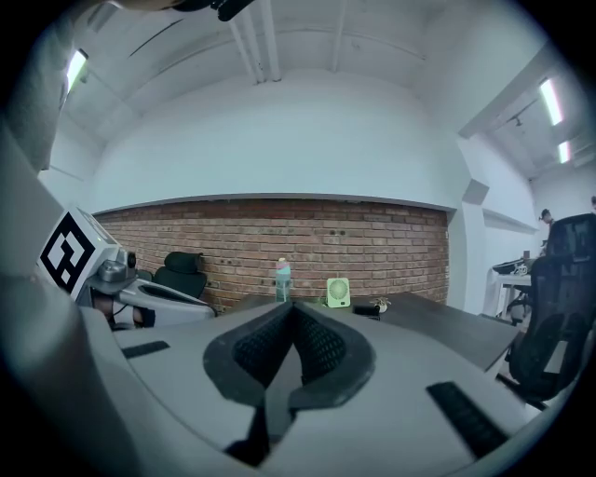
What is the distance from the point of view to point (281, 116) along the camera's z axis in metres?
0.936

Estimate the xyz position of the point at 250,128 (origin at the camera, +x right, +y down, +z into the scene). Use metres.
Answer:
(-0.369, -0.848, 0.928)

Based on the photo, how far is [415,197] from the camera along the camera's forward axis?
0.824 m

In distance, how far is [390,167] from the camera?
0.859m

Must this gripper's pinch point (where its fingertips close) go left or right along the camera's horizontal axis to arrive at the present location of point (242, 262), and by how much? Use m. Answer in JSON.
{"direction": "left", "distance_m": 0.379}

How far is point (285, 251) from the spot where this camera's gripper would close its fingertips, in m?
0.856

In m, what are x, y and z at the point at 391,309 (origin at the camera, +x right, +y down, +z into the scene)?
(0.512, 0.403, 0.623)

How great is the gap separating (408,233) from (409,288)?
0.429 metres

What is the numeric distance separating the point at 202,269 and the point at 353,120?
1703 mm

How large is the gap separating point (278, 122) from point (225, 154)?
0.480 metres

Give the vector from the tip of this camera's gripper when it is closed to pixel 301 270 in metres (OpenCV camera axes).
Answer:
(0.038, 0.188, 0.831)

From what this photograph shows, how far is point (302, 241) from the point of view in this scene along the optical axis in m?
0.960

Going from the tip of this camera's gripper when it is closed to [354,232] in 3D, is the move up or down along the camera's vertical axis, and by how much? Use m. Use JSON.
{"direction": "up", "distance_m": 0.073}

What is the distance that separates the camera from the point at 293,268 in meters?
0.941

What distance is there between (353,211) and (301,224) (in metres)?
0.390

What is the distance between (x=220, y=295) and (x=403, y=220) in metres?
1.522

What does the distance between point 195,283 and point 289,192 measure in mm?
838

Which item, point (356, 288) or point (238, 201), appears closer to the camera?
point (356, 288)

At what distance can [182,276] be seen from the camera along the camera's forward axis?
0.782 m

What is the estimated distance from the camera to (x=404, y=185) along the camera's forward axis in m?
0.838

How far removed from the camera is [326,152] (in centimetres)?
88.5

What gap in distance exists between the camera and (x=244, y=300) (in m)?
0.788

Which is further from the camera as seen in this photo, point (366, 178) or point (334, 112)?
point (334, 112)

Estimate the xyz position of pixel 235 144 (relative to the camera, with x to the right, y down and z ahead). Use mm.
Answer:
(-467, -686, 913)

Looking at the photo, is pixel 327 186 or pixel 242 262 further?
pixel 242 262
